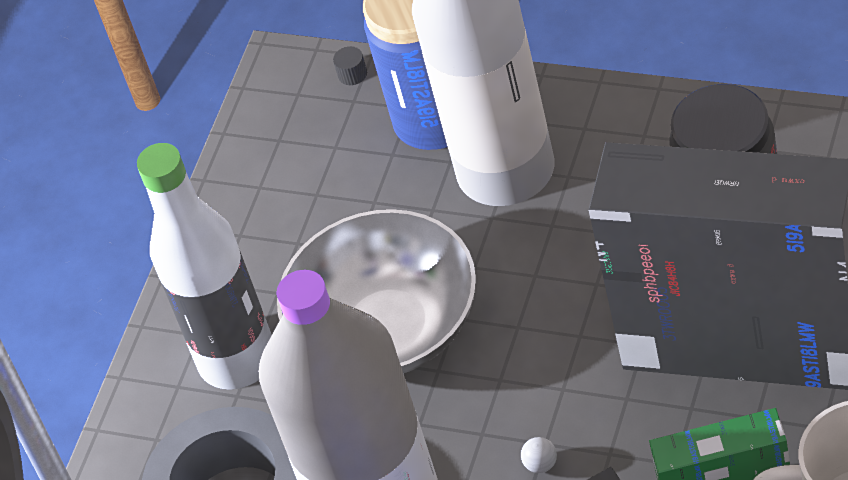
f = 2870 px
the cap @ x=350, y=65 distance from viewpoint (feet) = 7.4
pixel x=419, y=306 distance from lens (feet) = 6.9
pixel x=337, y=28-the bowl @ x=396, y=277 closer to camera = bowl @ x=396, y=277
depth to the ball @ x=538, y=455 (feet) = 6.5
the bottle @ x=203, y=274 z distance from camera (feet) = 6.5
pixel x=675, y=32 depth value (feet) = 10.0
distance camera to pixel x=329, y=32 (feet) = 10.3
depth at pixel x=629, y=154 (feet) = 6.3
